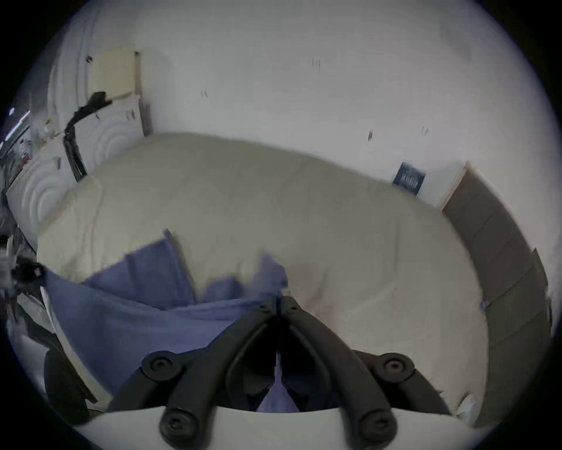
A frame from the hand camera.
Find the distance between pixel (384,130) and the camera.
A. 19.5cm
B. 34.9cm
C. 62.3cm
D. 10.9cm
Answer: C.
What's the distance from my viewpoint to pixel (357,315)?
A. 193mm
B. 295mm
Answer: B.
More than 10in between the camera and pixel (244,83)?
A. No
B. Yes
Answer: B.
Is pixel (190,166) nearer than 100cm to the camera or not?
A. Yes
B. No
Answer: A.
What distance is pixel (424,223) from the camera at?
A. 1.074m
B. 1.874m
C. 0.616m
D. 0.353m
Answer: C.
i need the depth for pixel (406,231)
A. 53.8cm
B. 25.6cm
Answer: A.
